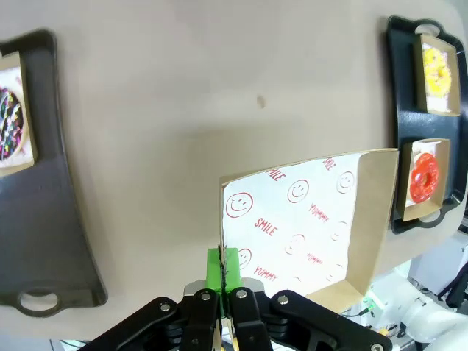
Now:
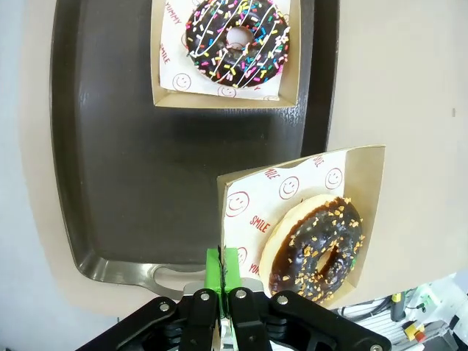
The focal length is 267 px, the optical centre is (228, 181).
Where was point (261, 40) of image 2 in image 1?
[0, 126]
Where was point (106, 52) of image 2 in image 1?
out of view
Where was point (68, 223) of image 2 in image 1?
out of view
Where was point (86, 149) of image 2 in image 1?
out of view
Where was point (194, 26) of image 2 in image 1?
out of view
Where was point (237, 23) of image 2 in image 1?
out of view
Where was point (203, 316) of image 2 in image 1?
on the gripper
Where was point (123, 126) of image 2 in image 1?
out of view
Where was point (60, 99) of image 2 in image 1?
out of view
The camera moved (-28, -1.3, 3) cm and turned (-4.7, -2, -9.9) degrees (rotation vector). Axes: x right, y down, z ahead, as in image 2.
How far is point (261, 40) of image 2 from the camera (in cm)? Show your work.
Match in image 1: (0, 126)
Lens distortion: too large to triangulate
Estimated depth ≈ 20.5 cm
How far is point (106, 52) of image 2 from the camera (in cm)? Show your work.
Match in image 1: out of view, so can't triangulate
Estimated depth ≈ 23.1 cm
